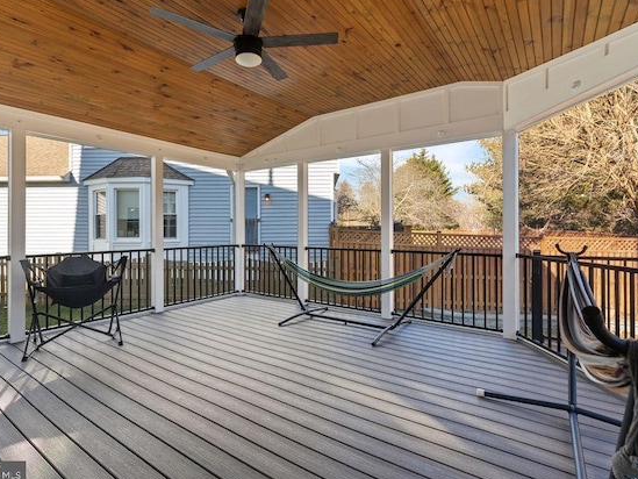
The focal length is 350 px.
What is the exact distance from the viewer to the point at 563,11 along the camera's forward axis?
250 cm

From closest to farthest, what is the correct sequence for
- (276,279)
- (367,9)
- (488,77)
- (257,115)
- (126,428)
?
1. (126,428)
2. (367,9)
3. (488,77)
4. (257,115)
5. (276,279)

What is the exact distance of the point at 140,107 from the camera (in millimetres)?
4147

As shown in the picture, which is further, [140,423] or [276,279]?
[276,279]

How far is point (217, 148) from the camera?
224 inches

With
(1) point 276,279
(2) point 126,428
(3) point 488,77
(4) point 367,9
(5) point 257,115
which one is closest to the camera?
(2) point 126,428

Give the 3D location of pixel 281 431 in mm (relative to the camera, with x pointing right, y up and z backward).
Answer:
(-213, -1103, -2024)

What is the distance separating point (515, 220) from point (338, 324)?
232 centimetres

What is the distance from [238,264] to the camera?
6.34 m

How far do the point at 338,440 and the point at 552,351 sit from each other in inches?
93.2

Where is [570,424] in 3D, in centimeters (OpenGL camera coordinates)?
(146, -108, -206)

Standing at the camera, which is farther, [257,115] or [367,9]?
[257,115]

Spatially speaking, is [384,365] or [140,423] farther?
[384,365]

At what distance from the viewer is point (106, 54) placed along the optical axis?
3.24 m

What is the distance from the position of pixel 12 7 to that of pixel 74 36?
1.44ft

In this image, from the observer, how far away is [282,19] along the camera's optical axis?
284 cm

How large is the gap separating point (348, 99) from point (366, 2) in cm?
194

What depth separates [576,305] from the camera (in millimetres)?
1463

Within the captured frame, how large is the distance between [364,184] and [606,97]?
7915 millimetres

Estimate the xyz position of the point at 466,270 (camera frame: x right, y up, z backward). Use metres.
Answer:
(2.38, -0.50, -5.70)

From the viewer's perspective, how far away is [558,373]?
287 centimetres

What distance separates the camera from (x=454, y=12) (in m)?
2.62

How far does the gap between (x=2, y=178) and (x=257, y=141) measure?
6.85 meters
